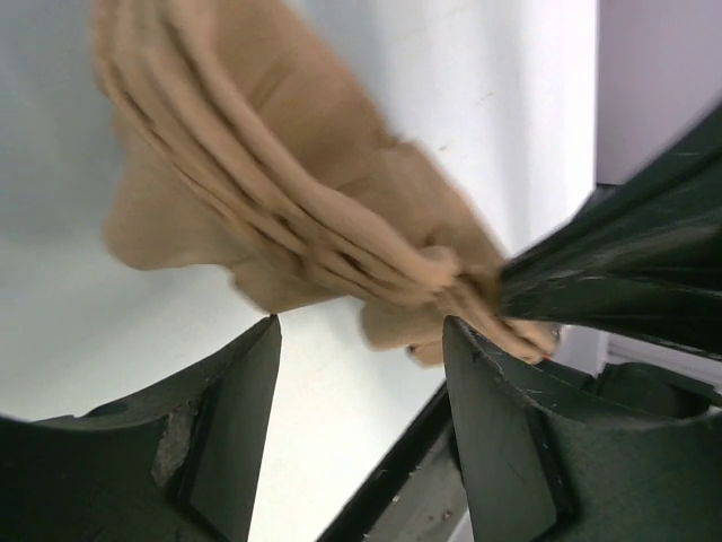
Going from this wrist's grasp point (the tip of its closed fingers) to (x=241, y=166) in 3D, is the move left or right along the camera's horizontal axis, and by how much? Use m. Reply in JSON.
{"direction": "left", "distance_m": 0.028}

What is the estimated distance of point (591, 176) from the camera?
49.3cm

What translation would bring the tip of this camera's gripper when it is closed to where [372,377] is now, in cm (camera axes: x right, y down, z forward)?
(0.7, 4.4, 11.5)

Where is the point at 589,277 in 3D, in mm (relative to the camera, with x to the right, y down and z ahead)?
(65, 1, 127)

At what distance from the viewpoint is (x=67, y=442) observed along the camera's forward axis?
1.79 inches

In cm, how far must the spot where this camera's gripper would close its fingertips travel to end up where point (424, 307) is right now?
2.3

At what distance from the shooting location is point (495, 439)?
0.090m

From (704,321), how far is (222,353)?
0.138 meters

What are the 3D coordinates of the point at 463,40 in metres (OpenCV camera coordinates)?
(0.058, -0.137, 0.256)

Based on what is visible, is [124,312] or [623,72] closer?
[124,312]

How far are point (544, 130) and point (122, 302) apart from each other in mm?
346

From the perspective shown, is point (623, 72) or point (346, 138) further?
point (623, 72)

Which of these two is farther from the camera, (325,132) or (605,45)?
(605,45)

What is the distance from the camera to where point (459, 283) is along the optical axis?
5.46 inches

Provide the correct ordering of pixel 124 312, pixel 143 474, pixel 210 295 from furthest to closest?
pixel 210 295 → pixel 124 312 → pixel 143 474

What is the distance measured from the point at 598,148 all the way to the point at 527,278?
504 millimetres

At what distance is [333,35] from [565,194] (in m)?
0.333

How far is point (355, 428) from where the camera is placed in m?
0.264

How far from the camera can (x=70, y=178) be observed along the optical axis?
5.11 inches

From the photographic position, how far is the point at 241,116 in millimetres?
104

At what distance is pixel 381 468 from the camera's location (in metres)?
0.303

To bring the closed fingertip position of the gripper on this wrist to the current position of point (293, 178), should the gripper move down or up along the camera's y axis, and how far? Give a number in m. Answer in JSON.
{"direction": "up", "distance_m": 0.042}

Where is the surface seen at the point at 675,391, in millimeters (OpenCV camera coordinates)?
(226, 85, 318)

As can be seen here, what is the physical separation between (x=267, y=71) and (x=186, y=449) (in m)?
0.096

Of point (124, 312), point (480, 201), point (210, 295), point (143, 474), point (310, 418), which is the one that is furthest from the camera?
point (480, 201)

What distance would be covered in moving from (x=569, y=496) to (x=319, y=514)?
22.9cm

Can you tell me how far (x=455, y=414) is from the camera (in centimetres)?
13.0
